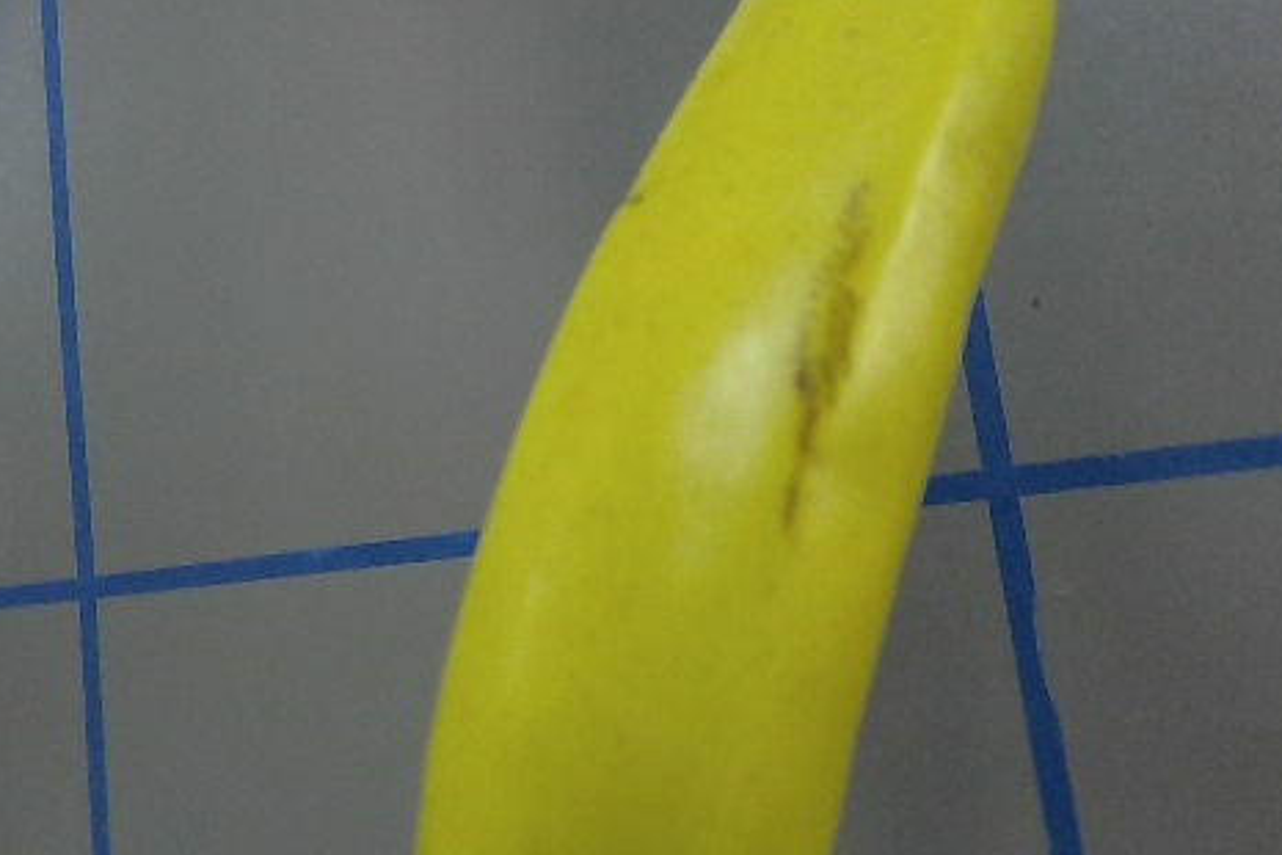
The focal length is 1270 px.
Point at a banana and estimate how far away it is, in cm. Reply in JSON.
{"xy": [671, 621], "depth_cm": 11.6}
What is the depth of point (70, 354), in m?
0.602
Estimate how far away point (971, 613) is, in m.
0.425
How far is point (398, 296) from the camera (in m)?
0.530
